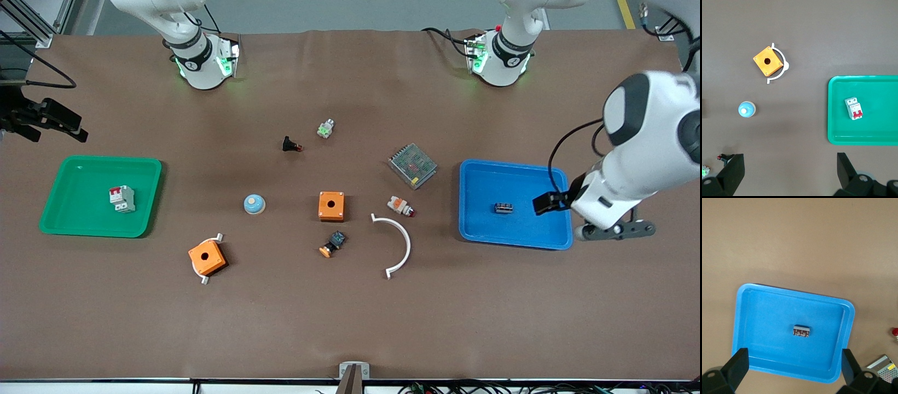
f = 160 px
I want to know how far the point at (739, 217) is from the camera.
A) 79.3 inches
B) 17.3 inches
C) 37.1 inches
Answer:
B
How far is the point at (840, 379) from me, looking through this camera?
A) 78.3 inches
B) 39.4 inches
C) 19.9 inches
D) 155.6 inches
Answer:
C
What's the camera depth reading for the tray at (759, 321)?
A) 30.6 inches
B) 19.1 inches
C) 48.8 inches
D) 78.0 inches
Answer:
B
